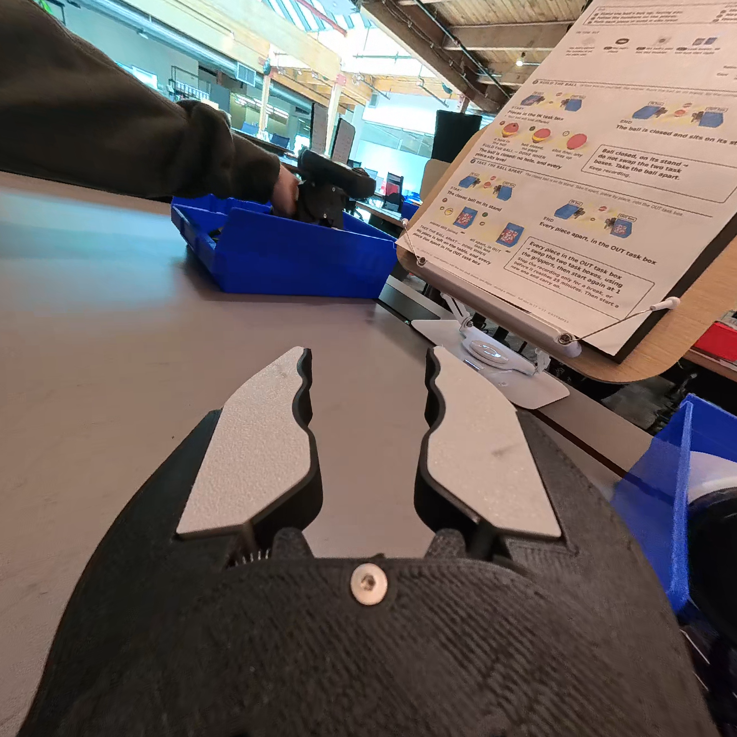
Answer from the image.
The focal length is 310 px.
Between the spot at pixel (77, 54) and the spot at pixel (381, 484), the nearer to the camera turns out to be the spot at pixel (381, 484).
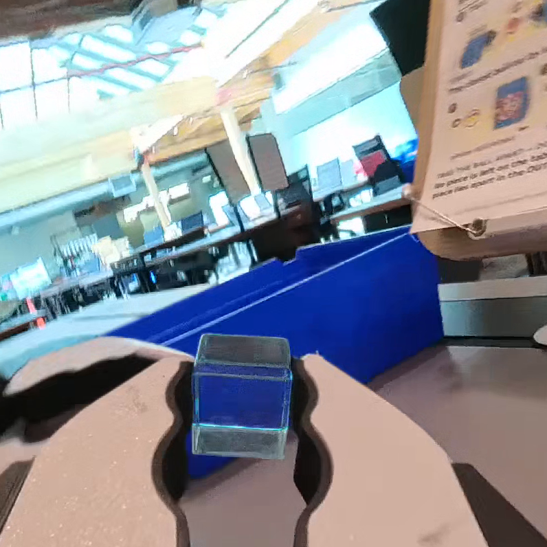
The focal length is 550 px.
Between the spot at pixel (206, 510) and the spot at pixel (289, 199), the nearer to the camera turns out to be the spot at pixel (206, 510).
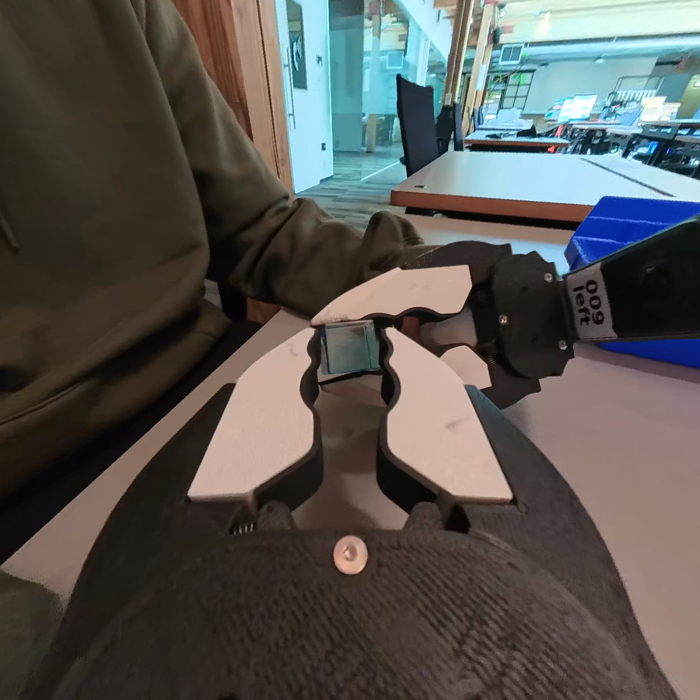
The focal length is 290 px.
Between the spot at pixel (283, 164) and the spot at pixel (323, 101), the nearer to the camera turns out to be the spot at pixel (283, 164).
